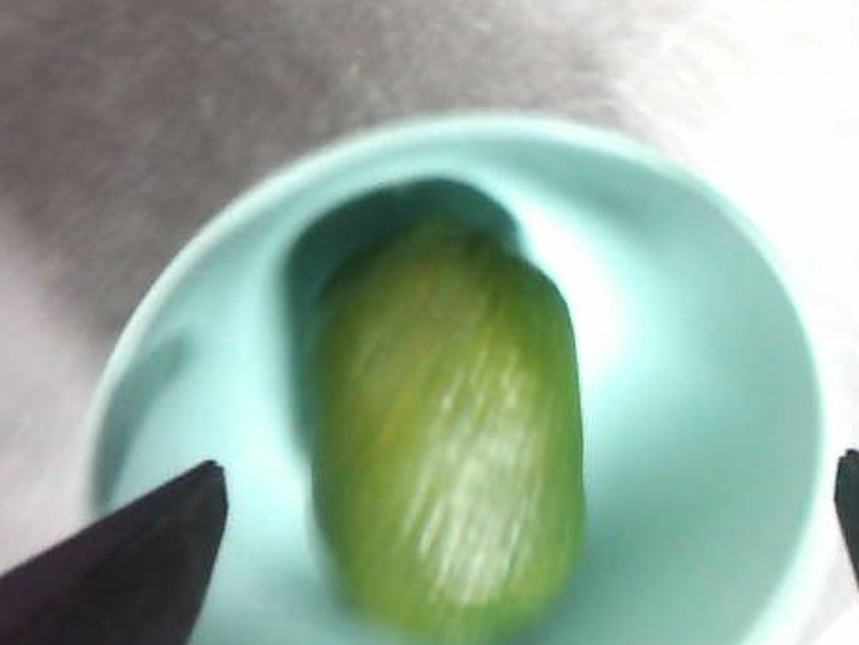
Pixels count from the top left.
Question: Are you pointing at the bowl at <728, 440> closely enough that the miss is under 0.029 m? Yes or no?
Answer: No.

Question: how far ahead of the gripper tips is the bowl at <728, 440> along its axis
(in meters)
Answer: Around 0.041 m.

